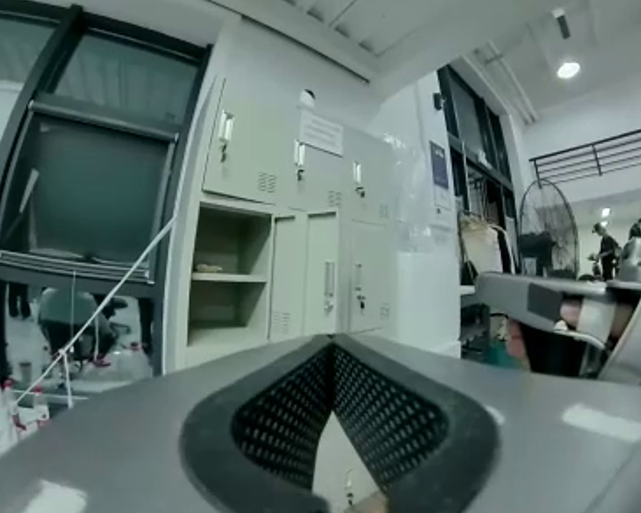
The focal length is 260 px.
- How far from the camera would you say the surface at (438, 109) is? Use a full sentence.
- Measured from the camera, the surface at (438, 109) is 248 cm away.
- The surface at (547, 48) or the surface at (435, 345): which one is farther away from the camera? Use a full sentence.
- For the surface at (547, 48) versus the surface at (435, 345), the deeper object is the surface at (547, 48).
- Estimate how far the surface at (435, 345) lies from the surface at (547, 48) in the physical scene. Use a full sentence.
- The 3D distance between the surface at (547, 48) and the surface at (435, 345) comes to 580 cm.
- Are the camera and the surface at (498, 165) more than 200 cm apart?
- Yes.
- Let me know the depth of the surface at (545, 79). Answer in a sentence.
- The camera's distance to the surface at (545, 79) comes out to 371 cm.
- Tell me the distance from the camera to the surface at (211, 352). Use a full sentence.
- The surface at (211, 352) appears at a camera distance of 74 cm.
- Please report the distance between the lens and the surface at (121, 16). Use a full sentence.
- From the lens, the surface at (121, 16) is about 100 cm away.
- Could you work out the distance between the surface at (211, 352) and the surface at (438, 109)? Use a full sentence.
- The surface at (438, 109) lies at a distance from the surface at (211, 352) of about 305 cm.
